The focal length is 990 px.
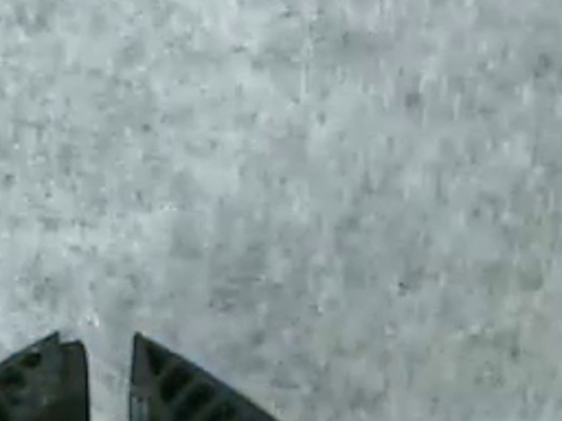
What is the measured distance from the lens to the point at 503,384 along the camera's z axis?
0.545 feet

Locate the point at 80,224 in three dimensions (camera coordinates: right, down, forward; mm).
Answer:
(-30, 2, 149)

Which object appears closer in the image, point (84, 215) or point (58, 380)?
point (58, 380)

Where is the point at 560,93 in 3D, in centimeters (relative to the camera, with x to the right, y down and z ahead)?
(4.5, -1.9, 16.9)

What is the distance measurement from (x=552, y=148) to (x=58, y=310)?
0.083 m

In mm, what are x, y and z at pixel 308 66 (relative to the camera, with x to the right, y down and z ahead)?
(4, -22, 157)

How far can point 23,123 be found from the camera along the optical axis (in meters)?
0.147

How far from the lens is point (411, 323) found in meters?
0.162

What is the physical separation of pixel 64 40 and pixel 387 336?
0.068 metres

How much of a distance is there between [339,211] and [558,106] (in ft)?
0.133

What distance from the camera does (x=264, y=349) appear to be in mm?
155

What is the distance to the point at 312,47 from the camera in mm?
157

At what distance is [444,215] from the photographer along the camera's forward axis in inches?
6.43

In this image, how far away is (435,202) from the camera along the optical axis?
163 mm

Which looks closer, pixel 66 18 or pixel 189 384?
pixel 189 384

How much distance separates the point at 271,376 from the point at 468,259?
3.7 centimetres

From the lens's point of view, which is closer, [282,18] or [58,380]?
[58,380]

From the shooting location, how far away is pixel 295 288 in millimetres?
157

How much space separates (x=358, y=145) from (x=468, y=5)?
29 millimetres

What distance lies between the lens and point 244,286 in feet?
0.507

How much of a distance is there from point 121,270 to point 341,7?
53 millimetres
